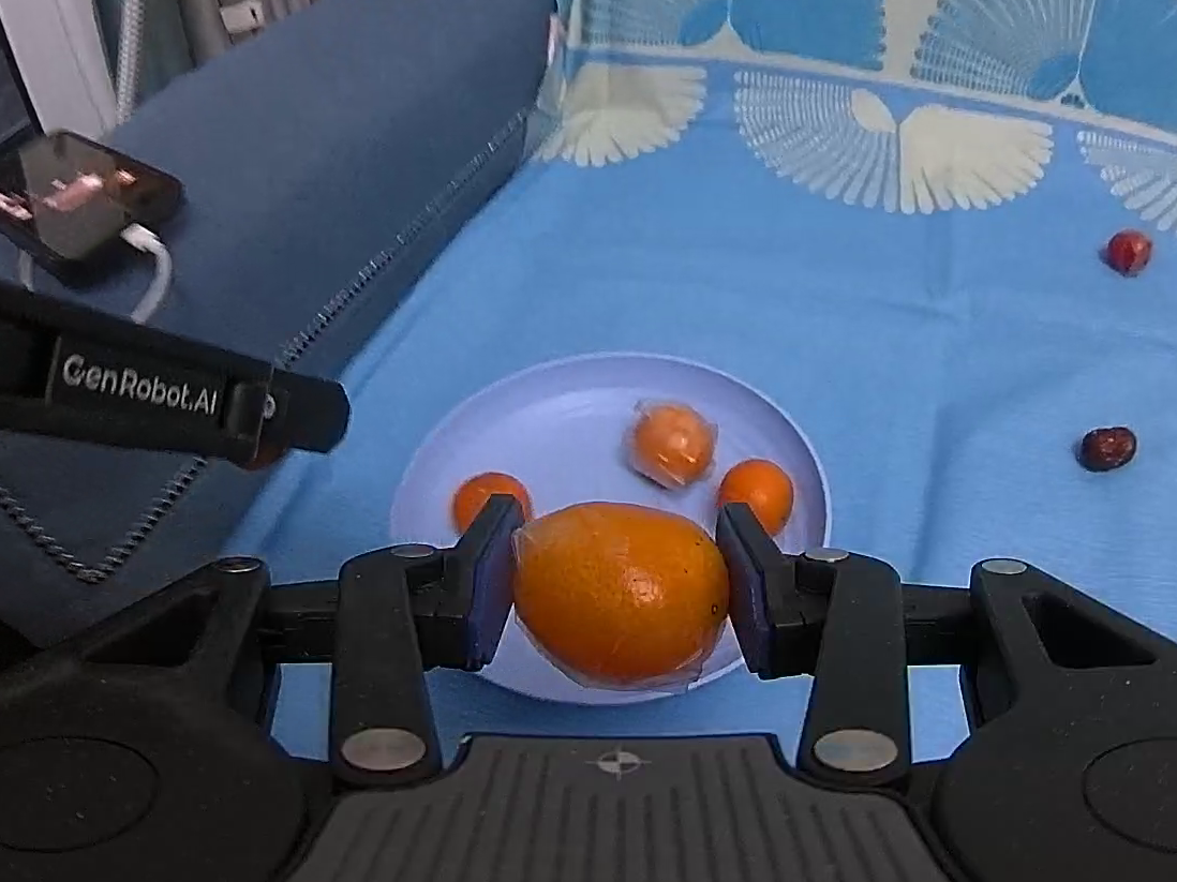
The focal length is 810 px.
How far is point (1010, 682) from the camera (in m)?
0.066
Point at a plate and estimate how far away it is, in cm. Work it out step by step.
Position in the image: (548, 425)
Endpoints: (421, 445), (815, 455)
Apparent size = √((815 - 421)² + (455 - 445)²) = 394 px
Physical size ≈ 19.1 cm
Depth = focal length · physical size / apparent size = 810 · 19.1 / 394 = 39.3 cm
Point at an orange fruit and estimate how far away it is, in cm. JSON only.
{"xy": [619, 591], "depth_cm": 11.4}
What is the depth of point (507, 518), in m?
0.127
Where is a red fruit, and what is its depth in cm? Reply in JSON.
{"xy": [1131, 252], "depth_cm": 45.3}
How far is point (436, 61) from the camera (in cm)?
54.2
